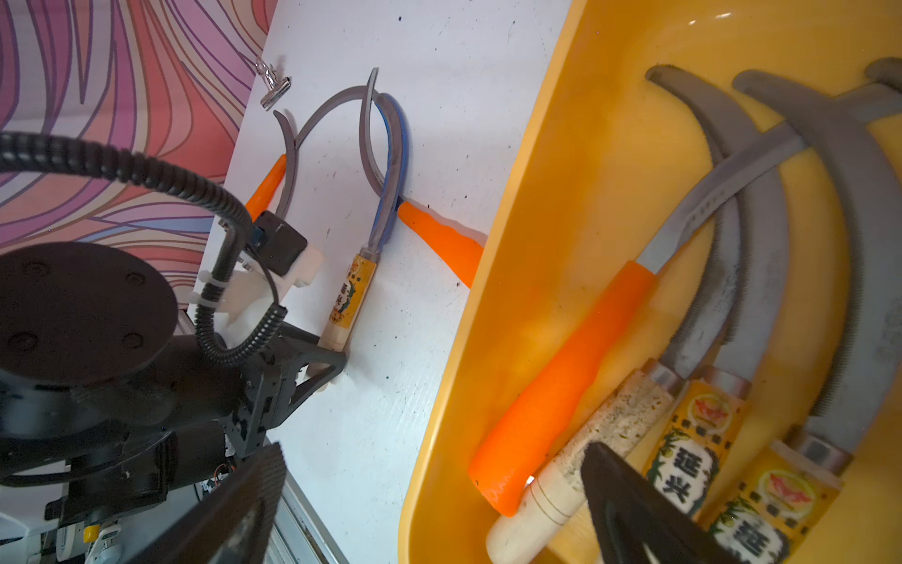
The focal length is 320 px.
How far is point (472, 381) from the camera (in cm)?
17.0
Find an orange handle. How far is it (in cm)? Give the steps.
Position in the image: (561, 391)
Edges: (485, 498), (633, 261)
Apparent span = √((633 − 485)² + (498 − 261)²) = 279 px
Actual span ≈ 14.4 cm
Distance from the camera = focal length × actual span ÷ apparent span = 320 × 14.4 ÷ 279 = 16.5 cm
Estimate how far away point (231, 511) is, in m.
0.072
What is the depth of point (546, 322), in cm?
19.9
